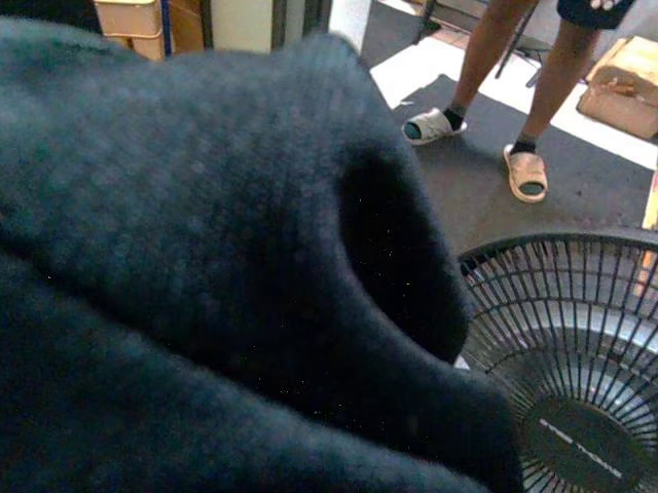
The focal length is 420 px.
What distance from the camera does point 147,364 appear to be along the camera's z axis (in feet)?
0.20

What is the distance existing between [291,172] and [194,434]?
4.1cm

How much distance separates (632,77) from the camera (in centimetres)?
143.4

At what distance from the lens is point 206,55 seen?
0.239 ft

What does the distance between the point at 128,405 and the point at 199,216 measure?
2.9cm

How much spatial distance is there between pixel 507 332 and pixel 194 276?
0.947 ft

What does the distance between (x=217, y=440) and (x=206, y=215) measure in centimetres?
3.3

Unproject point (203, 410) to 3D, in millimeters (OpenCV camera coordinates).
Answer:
(-18, 25, 61)

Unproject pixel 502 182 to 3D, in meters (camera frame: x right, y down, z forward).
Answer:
(0.509, -0.174, 1.222)

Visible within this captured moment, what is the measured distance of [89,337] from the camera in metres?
0.06

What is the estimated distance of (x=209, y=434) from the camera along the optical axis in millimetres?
60

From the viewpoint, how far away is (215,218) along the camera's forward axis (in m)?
0.06

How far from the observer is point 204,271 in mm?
63

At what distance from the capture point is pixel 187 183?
0.207ft

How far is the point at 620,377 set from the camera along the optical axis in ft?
0.90

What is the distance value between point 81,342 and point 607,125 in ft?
6.19

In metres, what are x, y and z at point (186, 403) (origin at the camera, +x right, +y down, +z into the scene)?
(-0.021, 0.023, 0.061)
